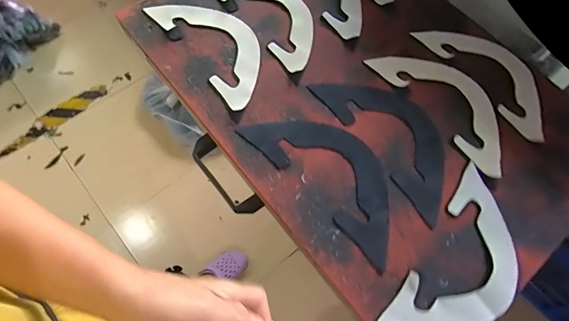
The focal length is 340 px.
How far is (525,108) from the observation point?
53.7 cm

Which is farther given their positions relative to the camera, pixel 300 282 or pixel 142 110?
pixel 142 110

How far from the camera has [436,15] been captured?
0.599m

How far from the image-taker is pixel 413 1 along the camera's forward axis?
2.020 ft

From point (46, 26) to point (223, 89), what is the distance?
1439 millimetres

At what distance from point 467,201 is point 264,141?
29.5 cm

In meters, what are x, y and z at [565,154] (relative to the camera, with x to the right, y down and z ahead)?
(0.411, -0.009, 0.500)

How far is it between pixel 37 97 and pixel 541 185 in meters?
1.681

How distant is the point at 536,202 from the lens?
18.98 inches

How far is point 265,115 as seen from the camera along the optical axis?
1.691 feet

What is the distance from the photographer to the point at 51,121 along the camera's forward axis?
137.0 centimetres

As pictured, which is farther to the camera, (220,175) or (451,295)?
(220,175)

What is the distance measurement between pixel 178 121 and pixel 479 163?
110.0 cm

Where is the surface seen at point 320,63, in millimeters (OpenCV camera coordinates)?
(58, -157, 554)

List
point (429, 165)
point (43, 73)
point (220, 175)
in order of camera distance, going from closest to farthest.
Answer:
point (429, 165) → point (220, 175) → point (43, 73)

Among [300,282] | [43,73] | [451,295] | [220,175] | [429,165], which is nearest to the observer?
[451,295]

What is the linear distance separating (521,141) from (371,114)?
230 millimetres

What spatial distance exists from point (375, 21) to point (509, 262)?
425 millimetres

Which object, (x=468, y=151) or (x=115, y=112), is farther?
(x=115, y=112)

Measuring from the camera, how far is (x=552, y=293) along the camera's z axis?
1.073 meters

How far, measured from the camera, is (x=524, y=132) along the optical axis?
1.708ft

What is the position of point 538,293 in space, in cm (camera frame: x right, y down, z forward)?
(83.2, 43.6, 112.2)

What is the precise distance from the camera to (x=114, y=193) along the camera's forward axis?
1.291m
